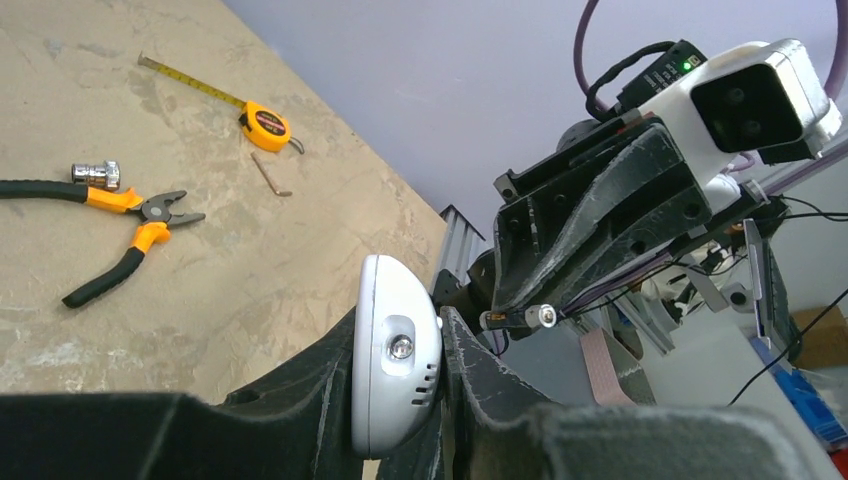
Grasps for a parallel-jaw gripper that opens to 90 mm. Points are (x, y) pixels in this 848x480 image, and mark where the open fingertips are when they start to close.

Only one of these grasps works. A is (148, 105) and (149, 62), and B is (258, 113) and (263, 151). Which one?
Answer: B

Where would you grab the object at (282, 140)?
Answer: [[227, 89], [229, 116]]

